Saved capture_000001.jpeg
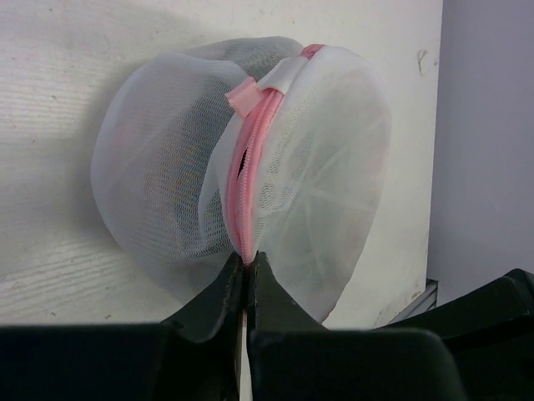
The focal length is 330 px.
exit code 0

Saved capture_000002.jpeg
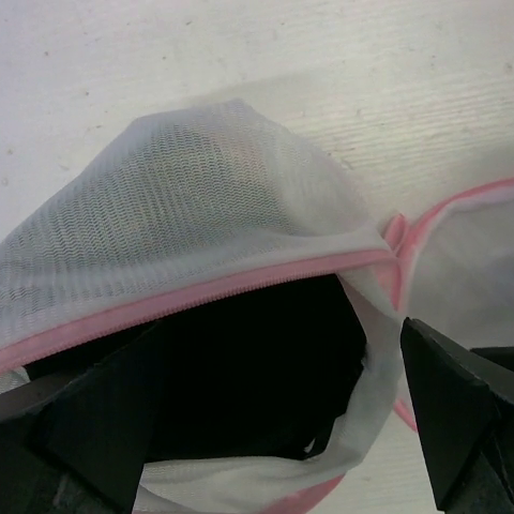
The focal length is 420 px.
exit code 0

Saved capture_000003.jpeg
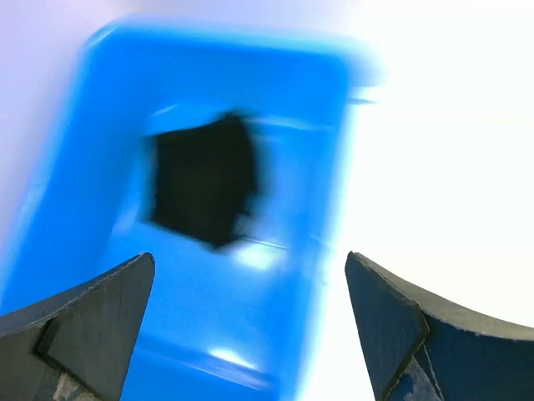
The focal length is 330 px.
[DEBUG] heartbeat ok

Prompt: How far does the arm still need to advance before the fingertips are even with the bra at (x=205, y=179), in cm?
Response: approximately 22.5 centimetres

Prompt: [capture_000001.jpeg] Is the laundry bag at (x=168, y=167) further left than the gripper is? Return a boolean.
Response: true

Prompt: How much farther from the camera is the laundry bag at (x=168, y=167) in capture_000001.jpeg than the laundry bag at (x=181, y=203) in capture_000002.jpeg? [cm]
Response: 4.6 centimetres

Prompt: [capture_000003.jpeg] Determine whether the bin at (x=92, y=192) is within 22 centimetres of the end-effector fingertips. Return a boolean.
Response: false

